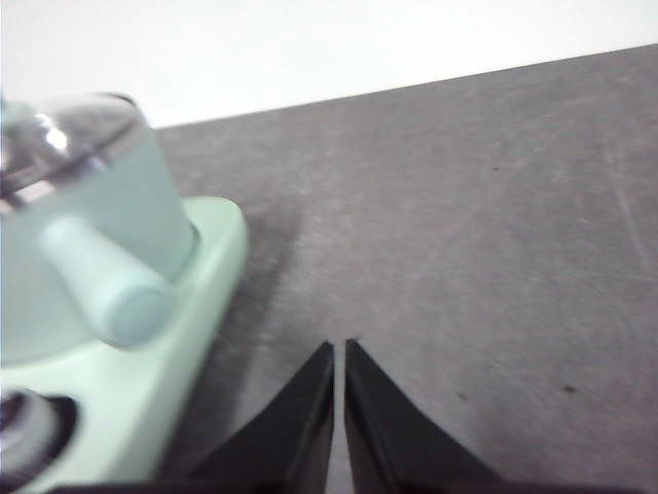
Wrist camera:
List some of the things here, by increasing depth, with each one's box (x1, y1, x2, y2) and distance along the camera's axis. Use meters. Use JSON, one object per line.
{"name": "light green toy stove", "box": [0, 95, 248, 492], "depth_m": 0.168}
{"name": "light green toy pot", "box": [1, 95, 194, 365], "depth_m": 0.221}

